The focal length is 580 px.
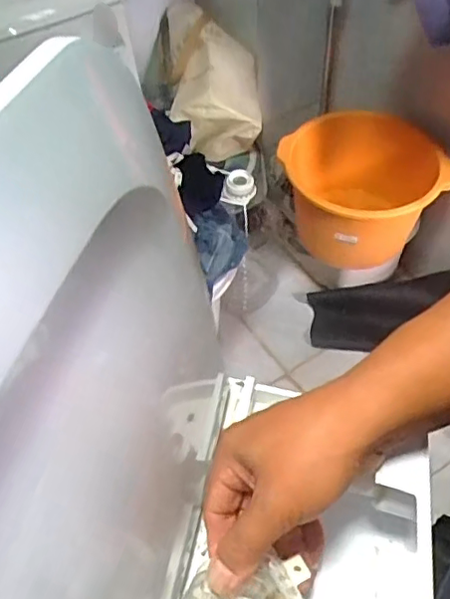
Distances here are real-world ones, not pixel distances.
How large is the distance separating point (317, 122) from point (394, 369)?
36.76 inches

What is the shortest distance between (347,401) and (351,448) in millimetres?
25

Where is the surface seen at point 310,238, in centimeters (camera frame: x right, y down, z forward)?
(18.4, -13.2, 124.8)

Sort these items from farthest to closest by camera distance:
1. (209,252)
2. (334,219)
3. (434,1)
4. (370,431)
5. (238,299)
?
1. (238,299)
2. (334,219)
3. (209,252)
4. (434,1)
5. (370,431)

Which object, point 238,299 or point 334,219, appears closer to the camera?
point 334,219

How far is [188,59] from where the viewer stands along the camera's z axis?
118.1 cm

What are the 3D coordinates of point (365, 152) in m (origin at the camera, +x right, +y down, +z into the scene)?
(0.296, -0.308, 1.213)

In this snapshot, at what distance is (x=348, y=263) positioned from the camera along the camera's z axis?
50.84 inches

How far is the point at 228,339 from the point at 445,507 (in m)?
0.613

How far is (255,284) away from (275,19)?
0.612 metres

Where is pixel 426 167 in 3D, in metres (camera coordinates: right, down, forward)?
(0.429, -0.280, 1.227)

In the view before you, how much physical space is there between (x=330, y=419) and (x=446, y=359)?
7.1cm

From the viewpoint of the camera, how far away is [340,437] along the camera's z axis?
1.030 ft

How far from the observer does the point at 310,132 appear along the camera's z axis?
1.169 m

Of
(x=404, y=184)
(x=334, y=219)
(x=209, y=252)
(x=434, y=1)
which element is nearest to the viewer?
(x=434, y=1)

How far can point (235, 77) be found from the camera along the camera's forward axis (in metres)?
1.196

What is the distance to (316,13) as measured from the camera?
1.105 m

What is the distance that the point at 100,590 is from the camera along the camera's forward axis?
1.324 ft

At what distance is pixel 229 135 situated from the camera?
124.9 cm

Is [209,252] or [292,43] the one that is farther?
[292,43]

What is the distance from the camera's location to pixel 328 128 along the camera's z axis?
1.165m

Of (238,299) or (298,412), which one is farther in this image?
(238,299)

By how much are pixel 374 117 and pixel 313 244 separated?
0.289 meters
